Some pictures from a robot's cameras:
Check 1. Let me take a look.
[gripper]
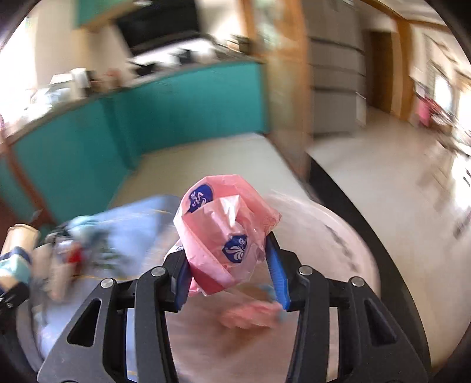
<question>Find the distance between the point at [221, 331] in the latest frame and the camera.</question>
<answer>6.9 inches</answer>
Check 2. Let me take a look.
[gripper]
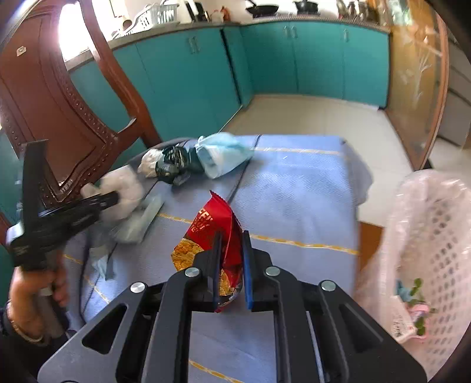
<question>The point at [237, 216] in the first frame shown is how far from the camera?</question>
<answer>3.8 inches</answer>
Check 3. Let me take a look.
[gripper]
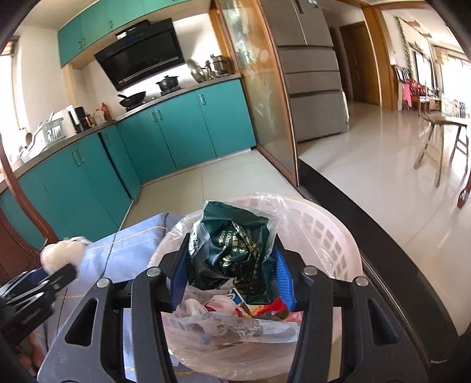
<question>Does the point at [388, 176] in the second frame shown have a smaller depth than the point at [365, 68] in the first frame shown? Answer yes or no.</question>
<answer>yes</answer>
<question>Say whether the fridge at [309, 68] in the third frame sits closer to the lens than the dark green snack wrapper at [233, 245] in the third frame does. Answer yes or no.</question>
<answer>no</answer>
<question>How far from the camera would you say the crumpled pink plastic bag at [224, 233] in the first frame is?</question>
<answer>3.7 inches</answer>
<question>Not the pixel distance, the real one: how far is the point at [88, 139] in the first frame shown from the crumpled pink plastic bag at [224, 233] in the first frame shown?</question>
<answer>49.5 inches</answer>
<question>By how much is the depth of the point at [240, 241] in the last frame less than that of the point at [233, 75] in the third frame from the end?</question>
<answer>50.9 inches</answer>
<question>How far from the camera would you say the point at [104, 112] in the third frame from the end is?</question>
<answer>40.6 inches</answer>
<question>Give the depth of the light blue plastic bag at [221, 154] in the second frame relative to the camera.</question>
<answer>9.9 inches</answer>
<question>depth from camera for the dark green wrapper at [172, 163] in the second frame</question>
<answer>10.3 inches</answer>
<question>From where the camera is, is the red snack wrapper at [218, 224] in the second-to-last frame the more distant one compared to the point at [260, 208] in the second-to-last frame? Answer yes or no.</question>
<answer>no</answer>
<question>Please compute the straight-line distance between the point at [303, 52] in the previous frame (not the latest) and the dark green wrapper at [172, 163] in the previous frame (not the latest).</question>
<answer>60.3 inches</answer>
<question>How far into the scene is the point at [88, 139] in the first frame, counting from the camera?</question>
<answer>33.7 inches</answer>
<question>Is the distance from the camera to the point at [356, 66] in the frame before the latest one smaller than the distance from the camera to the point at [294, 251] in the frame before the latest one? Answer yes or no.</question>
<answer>no</answer>
